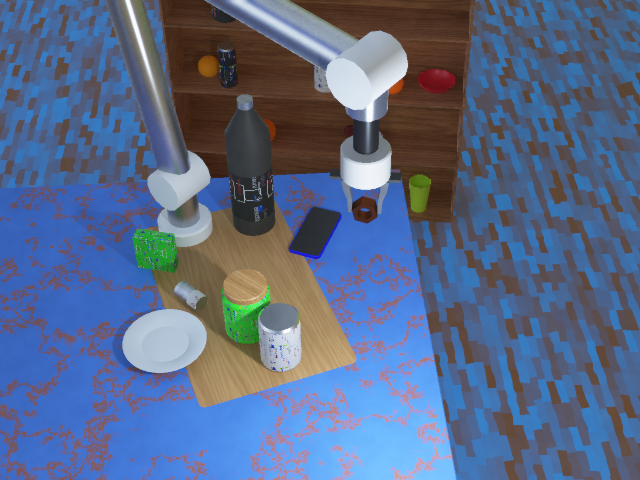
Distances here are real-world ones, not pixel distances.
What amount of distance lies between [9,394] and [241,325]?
42.6 cm

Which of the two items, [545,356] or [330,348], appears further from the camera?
[545,356]

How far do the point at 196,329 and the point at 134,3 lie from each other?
23.50 inches

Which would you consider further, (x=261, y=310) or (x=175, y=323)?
(x=175, y=323)

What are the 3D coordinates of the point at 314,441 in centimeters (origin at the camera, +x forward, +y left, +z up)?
(170.2, 0.9, -34.0)

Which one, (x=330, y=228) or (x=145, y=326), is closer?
(x=145, y=326)

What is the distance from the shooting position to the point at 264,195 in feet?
6.594

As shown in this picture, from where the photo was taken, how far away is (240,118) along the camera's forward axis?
1.900 m

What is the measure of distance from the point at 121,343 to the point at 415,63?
151.0cm

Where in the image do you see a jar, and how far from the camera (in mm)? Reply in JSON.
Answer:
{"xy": [244, 304], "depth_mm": 1785}

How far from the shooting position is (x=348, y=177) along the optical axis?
1596 millimetres

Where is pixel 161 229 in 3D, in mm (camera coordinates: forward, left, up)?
(2043, 321, 21)

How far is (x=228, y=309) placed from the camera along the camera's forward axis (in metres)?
1.807

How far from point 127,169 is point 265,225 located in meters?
1.502

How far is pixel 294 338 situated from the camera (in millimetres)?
1761

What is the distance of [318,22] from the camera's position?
150.4 cm

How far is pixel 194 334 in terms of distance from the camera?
1.866 metres

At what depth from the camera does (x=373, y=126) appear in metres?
1.542

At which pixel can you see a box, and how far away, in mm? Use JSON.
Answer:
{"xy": [155, 250], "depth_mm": 1964}
